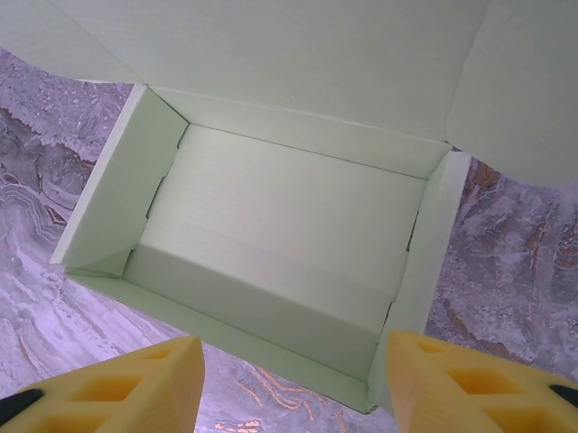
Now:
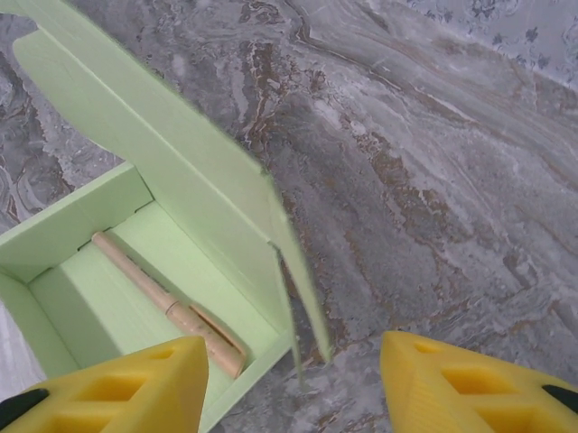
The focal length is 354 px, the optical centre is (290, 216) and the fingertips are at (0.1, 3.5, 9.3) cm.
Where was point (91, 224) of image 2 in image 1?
[142, 181]
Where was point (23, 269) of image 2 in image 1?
[108, 262]
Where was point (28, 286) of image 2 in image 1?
[124, 278]
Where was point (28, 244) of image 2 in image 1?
[96, 233]
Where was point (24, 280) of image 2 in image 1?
[117, 274]
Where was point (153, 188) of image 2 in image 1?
[183, 104]
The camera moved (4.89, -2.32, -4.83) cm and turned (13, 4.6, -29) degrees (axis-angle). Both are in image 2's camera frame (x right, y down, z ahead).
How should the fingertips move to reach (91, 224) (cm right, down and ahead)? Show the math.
Same point in image 1: (142, 181)
Lens distortion: small
Without the rotation = (142, 181) rotated by (-13, -4.6, 29) degrees = (128, 183)
Shift in y = 183 - 224 = -41 px
Pixels from centre = 183 - 216 = -33 px
Depth = (focal length * move down - pixels from centre * move ahead) / shift = (354 * (-2.32) - (-33) * (-4.83)) / (-41) = (-821.28 - 159.39) / (-41) = -980.67 / (-41) = 23.9 cm
Right of the camera = (x - centre x) * depth / focal length = (91 - 290) * 23.9 / 354 = -13.4 cm
Down from the camera = (y - centre y) * depth / focal length = (224 - 216) * 23.9 / 354 = 0.5 cm
From the fingertips = (right, down, depth) - fingertips = (-13.4, 0.5, 23.9) - (0.1, 3.5, 9.3) = (-13.5, -3.0, 14.6) cm
Between the fingers? no
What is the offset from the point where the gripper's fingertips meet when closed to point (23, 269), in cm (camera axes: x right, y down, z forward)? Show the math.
Same point in image 1: (108, 262)
Lens distortion: small
Without the rotation = (108, 262) rotated by (-13, -4.6, 29) degrees = (46, 237)
Shift in y = 237 - 269 = -32 px
Pixels from centre = 237 - 216 = 21 px
Depth = (focal length * move down - pixels from centre * move ahead) / shift = (354 * (-2.32) - 21 * (-4.83)) / (-32) = (-821.28 - (-101.43)) / (-32) = -719.85 / (-32) = 22.5 cm
Right of the camera ≈ -17.2 cm
Down from the camera ≈ 3.4 cm
From the fingertips = (right, down, depth) - fingertips = (-17.2, 3.4, 22.5) - (0.1, 3.5, 9.3) = (-17.3, -0.1, 13.2) cm
Between the fingers? no
